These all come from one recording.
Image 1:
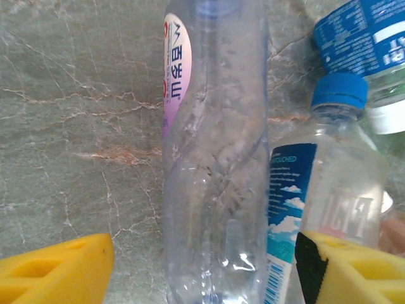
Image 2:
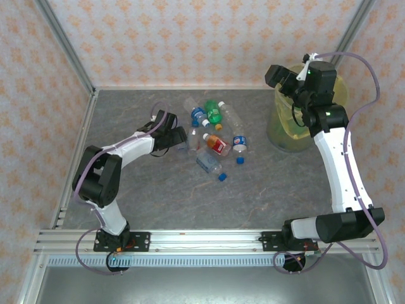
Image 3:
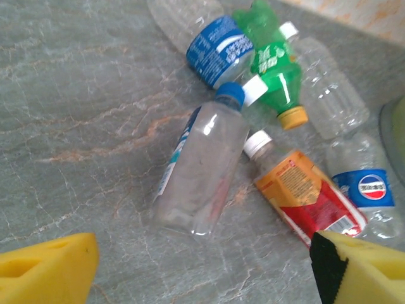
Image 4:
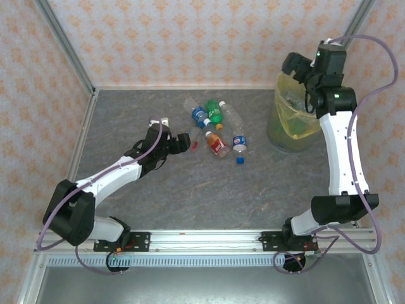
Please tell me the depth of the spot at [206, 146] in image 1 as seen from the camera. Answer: About 0.105 m from the camera.
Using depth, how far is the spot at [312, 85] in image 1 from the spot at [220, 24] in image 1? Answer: Estimated: 0.108 m.
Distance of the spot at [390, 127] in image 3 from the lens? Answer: 0.397 m.
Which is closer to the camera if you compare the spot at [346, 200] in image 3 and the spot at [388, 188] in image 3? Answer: The spot at [346, 200] in image 3 is closer to the camera.
